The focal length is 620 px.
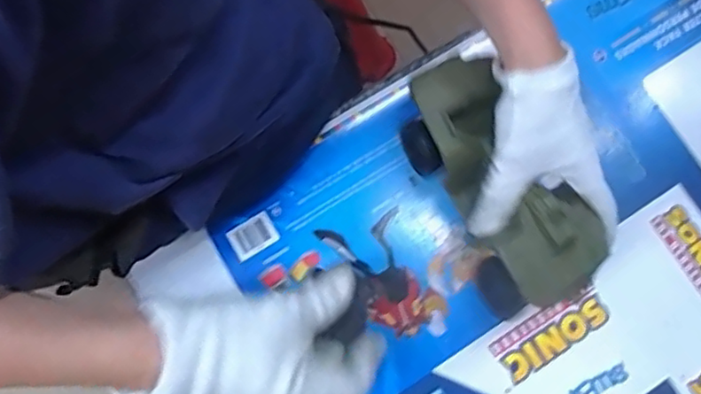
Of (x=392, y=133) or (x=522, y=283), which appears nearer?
(x=522, y=283)

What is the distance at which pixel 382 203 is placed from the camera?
0.530 m

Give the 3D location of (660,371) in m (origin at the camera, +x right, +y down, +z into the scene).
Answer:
(0.248, 0.139, 0.482)

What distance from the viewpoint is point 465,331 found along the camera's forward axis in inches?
19.81

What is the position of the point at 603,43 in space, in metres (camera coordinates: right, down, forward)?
(0.229, -0.137, 0.522)

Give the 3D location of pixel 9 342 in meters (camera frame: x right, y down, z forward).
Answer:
(-0.164, 0.069, 0.341)

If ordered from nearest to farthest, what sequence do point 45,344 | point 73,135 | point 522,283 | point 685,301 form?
point 73,135
point 45,344
point 522,283
point 685,301

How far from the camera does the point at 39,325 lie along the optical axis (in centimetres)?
34.9

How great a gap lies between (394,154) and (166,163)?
0.233 meters

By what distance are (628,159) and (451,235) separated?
170mm

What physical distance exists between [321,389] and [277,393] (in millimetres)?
26

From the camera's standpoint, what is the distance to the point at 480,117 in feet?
1.351

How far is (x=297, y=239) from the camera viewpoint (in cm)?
52.8

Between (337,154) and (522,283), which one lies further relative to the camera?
(337,154)

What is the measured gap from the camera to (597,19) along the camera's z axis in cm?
52.2

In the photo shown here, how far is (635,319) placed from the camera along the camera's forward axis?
0.490 meters

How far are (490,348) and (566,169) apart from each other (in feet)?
0.583

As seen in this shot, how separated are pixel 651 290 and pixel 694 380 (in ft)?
0.244

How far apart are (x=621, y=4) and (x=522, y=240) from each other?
0.273m

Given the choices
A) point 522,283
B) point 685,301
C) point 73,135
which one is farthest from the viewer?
point 685,301

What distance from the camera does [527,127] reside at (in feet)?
1.238

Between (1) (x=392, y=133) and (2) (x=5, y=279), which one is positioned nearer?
(2) (x=5, y=279)

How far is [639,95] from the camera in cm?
51.3
